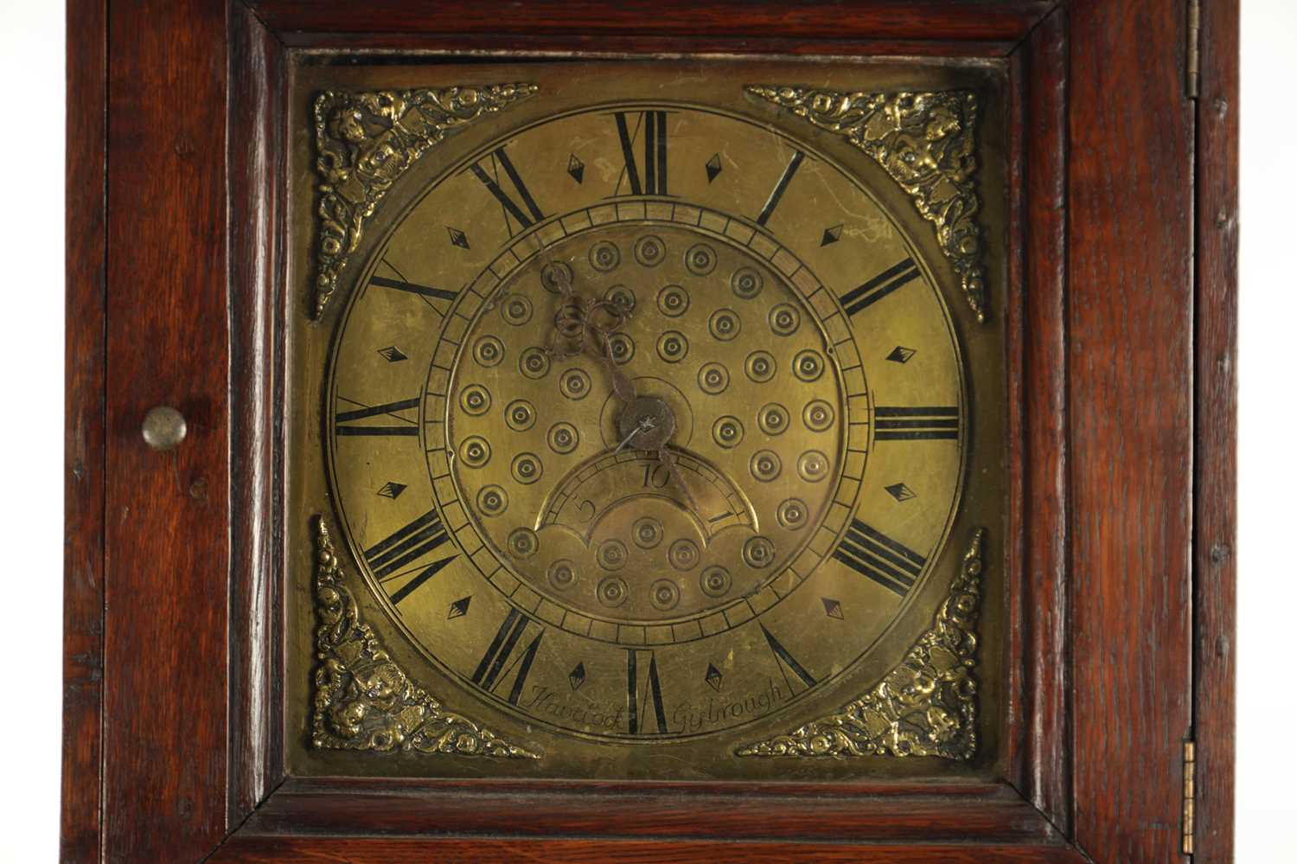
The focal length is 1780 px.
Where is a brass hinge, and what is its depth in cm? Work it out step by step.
Position in the image: (1187, 802)
Opposite edges: (1187, 854), (1188, 741)
Size in pixels = sqrt((1188 - 1187)**2 + (854 - 741)**2) = 113 px
Actual size ~ 3.9 cm
Depth = focal length * actual size / size in pixels = 1780 * 3.9 / 113 = 61.4 cm
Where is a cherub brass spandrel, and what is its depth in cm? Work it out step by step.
Position in the image: (379, 685)
Opposite edges: (314, 519), (454, 755)
Size in pixels = sqrt((454 - 314)**2 + (755 - 519)**2) = 274 px
Actual size ~ 9.9 cm
Depth = focal length * actual size / size in pixels = 1780 * 9.9 / 274 = 64.3 cm
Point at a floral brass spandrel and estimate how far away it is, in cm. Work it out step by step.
Position in the image: (910, 692)
Opposite edges: (795, 757), (985, 562)
Size in pixels = sqrt((985 - 795)**2 + (757 - 562)**2) = 272 px
Actual size ~ 9.7 cm
Depth = focal length * actual size / size in pixels = 1780 * 9.7 / 272 = 63.5 cm
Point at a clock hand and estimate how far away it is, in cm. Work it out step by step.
Position in the image: (602, 348)
Opposite edges: (545, 249), (698, 511)
Size in pixels = sqrt((698 - 545)**2 + (511 - 249)**2) = 303 px
Actual size ~ 11.0 cm
Depth = focal length * actual size / size in pixels = 1780 * 11.0 / 303 = 64.6 cm
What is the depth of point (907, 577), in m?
0.640
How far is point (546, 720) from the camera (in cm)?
64.2
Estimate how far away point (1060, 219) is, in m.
0.629
